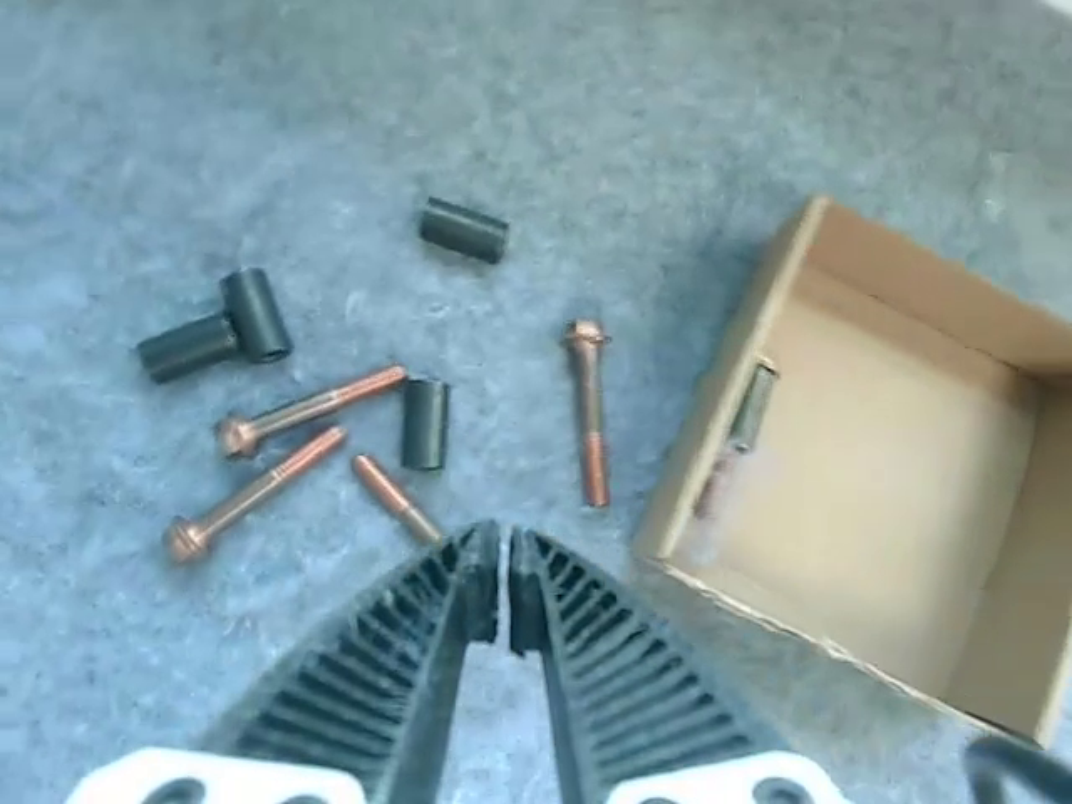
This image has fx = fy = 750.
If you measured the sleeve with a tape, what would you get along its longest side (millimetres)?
Approximately 35 mm.
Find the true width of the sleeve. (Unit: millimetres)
Approximately 18 mm.
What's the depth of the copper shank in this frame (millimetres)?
Approximately 305 mm.
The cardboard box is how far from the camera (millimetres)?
Approximately 303 mm.
